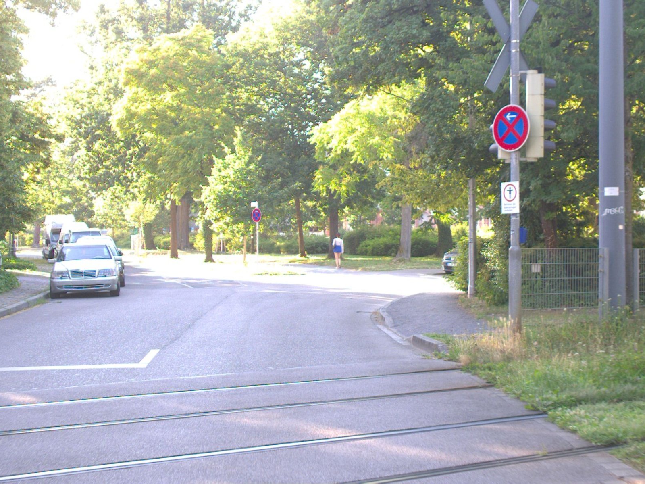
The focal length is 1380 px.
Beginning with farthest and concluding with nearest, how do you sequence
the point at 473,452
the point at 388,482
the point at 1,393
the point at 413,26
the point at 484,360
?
the point at 413,26 → the point at 484,360 → the point at 1,393 → the point at 473,452 → the point at 388,482

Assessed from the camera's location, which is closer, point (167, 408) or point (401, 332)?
point (167, 408)

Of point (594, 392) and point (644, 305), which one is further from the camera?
point (644, 305)

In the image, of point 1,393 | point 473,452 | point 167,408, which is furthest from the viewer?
point 1,393

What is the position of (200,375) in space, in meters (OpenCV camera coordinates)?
(-1.28, 1.39, 14.43)

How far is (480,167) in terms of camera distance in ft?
91.6

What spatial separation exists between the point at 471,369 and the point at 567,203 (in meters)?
10.7

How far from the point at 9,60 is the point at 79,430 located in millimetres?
22799

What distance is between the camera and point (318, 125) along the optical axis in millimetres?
75954

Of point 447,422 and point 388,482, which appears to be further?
point 447,422

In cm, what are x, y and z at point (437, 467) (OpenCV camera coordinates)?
(73, 143, 883)

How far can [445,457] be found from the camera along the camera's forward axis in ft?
30.2

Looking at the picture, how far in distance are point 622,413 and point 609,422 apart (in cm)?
52

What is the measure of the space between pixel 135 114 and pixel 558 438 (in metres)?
70.7

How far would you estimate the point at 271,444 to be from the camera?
9.76 m

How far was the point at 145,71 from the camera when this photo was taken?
7668cm

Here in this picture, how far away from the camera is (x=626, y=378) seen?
1277 centimetres

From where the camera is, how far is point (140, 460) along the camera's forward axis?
9041mm

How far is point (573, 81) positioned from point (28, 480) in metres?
14.2

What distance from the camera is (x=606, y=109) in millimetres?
21780

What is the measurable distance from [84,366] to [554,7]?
30.2 ft

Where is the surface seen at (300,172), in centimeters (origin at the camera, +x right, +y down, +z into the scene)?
(-122, -370, 7460)

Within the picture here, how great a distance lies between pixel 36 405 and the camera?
12.0m
